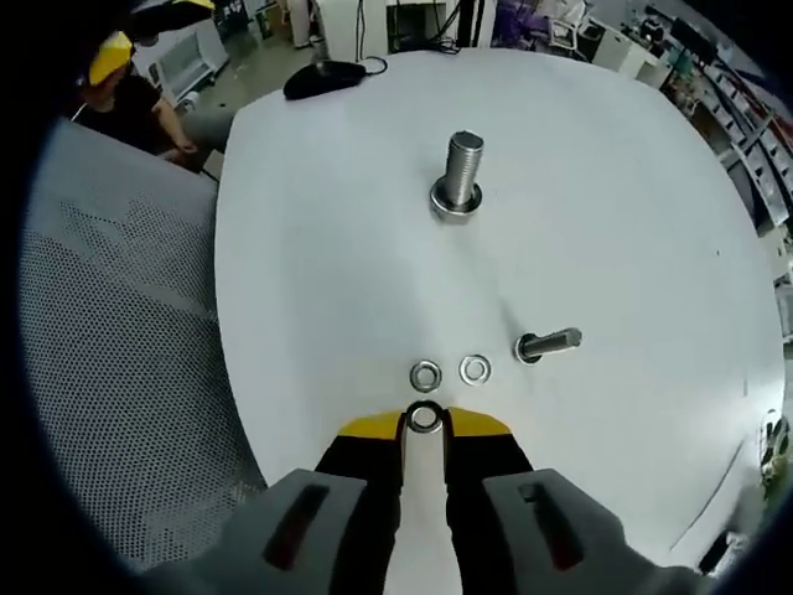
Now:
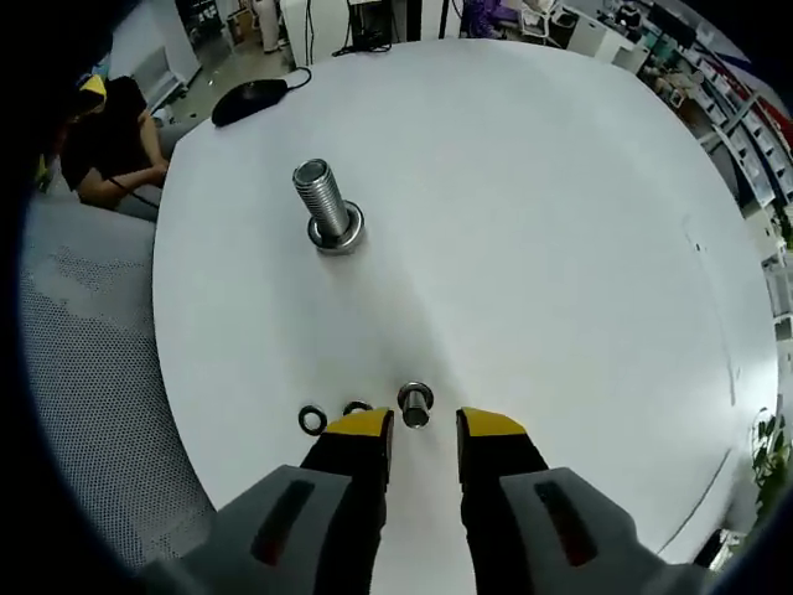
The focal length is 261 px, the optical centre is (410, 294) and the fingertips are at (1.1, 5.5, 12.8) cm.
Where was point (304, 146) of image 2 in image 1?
[384, 127]
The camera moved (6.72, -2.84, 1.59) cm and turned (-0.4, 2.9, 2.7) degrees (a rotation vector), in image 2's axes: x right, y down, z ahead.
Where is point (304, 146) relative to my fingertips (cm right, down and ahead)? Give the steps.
Match in image 1: (384, 127)
Lens distortion: too large to triangulate
Depth ≈ 19.9 cm
Right of the camera ≈ -9.9 cm
Down from the camera ≈ -13.7 cm
Offset = (right, down, depth) − fingertips = (-9.9, -13.7, 19.9) − (1.1, 5.5, 12.8) = (-11.0, -19.2, 7.1) cm
Between the fingers? no
